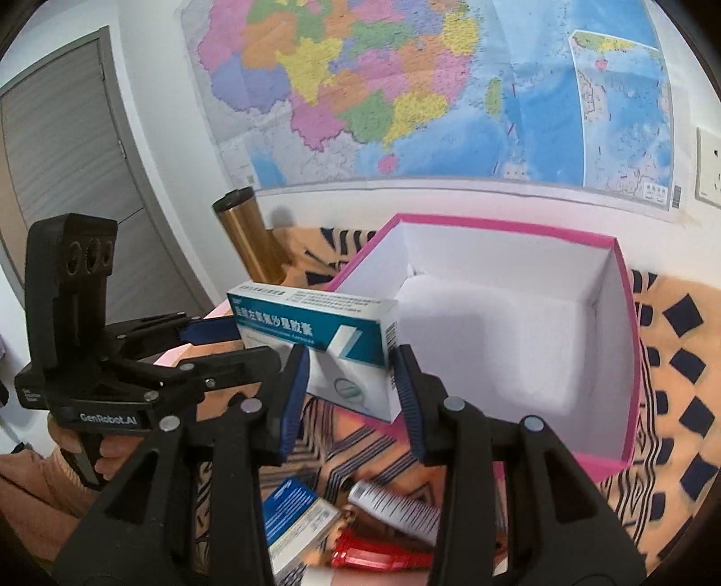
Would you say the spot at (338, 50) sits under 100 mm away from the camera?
No
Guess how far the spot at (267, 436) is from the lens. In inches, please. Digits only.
2.6
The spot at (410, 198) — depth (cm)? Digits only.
39.4
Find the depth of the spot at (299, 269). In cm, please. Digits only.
56.0
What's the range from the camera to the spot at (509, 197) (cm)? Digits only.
29.6
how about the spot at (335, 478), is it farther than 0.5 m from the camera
No
